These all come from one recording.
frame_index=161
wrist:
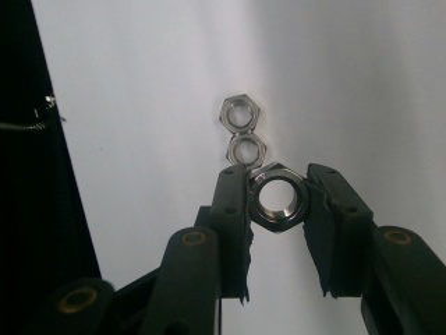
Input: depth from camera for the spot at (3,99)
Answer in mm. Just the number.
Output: 222
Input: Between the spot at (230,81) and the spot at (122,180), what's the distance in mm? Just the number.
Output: 86
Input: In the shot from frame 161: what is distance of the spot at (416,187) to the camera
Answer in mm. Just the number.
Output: 170
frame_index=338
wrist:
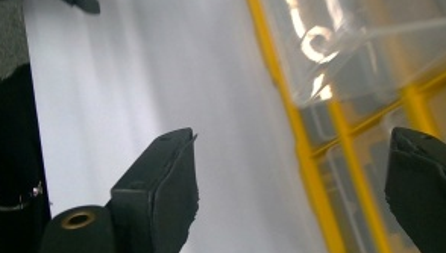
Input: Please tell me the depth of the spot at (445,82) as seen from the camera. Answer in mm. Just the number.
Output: 168
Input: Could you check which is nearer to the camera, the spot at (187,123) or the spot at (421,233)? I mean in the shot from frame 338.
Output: spot at (421,233)
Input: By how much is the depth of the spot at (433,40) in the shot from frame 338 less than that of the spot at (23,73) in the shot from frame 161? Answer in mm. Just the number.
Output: 112
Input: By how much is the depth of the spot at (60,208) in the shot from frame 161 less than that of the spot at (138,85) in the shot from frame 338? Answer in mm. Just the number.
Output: 188
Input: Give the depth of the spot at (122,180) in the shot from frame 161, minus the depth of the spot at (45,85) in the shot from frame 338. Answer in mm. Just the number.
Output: -208
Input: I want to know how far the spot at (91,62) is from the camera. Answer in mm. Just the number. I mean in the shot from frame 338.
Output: 405
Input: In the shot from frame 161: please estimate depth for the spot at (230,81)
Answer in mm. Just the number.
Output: 177
